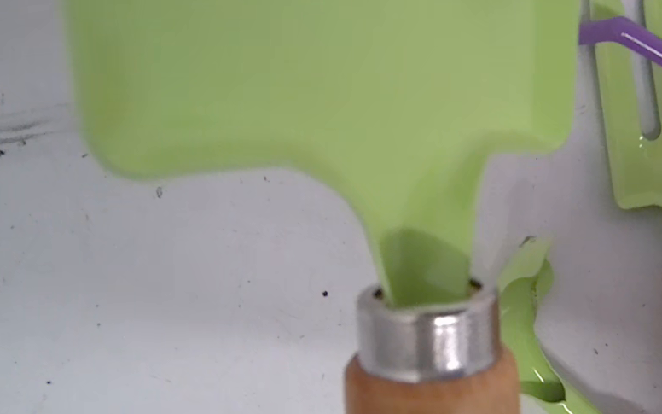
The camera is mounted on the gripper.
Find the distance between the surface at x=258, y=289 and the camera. 0.202 m
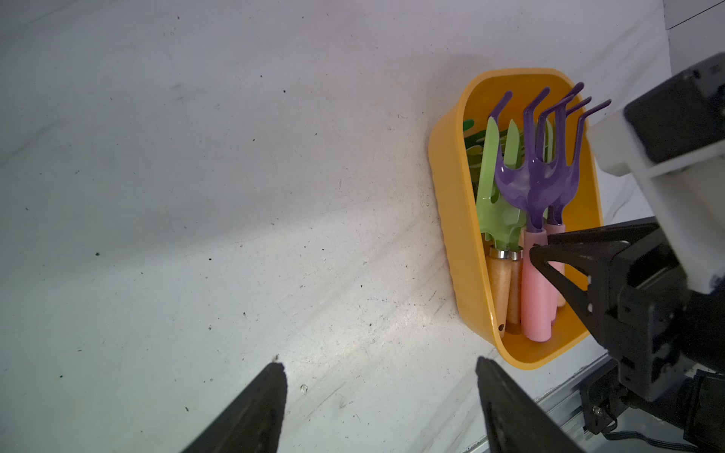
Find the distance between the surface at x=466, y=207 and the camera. 0.203 m
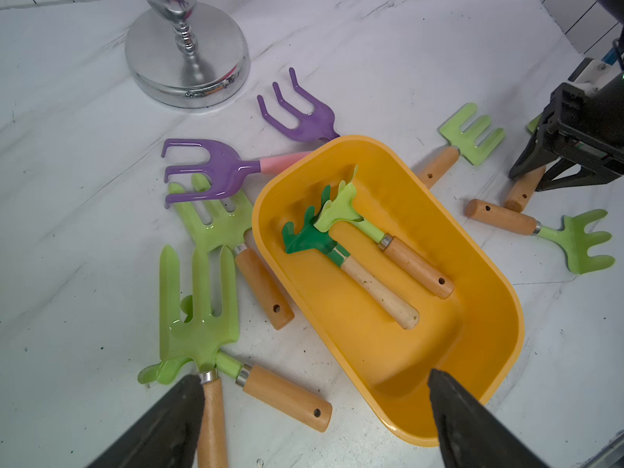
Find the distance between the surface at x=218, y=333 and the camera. 0.238 m
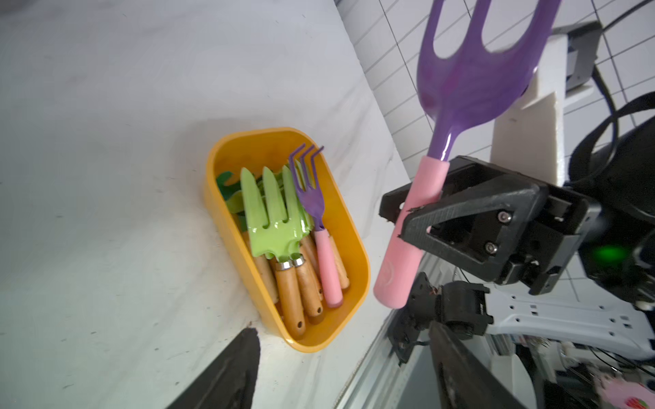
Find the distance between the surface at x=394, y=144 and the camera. 0.680 m
